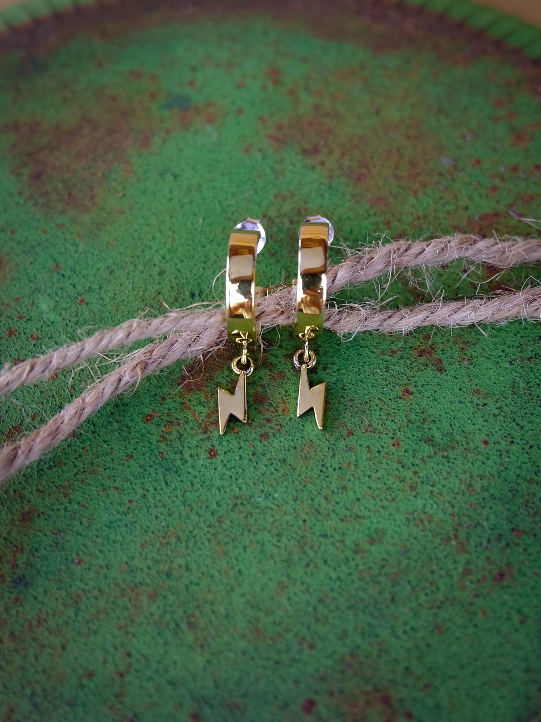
The distance from the camera to the lightning bolt charm near (232, 403) is 4.0 in.
Seen from the camera, the polished gold band near (311, 277) lies at a depth of 3.8 in.
Along the camera's viewing axis, the hoop earring near (241, 313) is 3.9 in out.
From the viewpoint of this photo, the spot at pixel (62, 600) is 3.8 in away.
The real-world distance between the polished gold band near (311, 277) and the hoop earring near (241, 313) is approximately 0.4 in.
